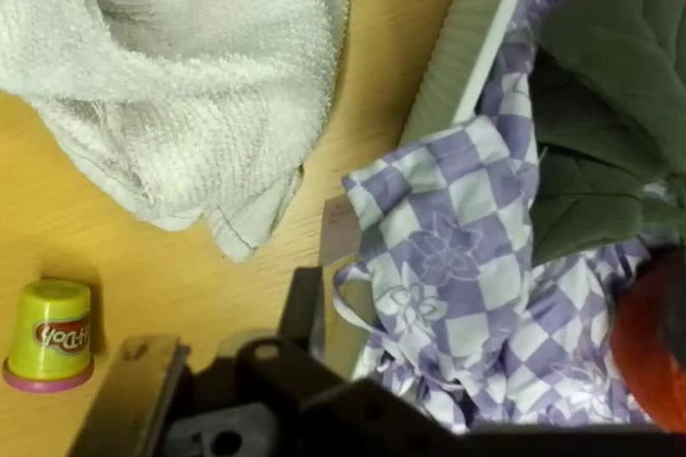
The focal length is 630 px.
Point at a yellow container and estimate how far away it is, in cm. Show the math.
Pixel: (48, 364)
Edges: (47, 279), (47, 391)
Apparent span = 391 - 279 = 112 px
Real span ≈ 6.6 cm
Distance = focal length * real span / apparent span = 630 * 6.6 / 112 = 37.1 cm
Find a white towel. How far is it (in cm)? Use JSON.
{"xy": [154, 23], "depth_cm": 28.1}
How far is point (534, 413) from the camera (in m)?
0.250
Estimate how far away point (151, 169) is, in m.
0.289
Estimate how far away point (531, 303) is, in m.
0.245
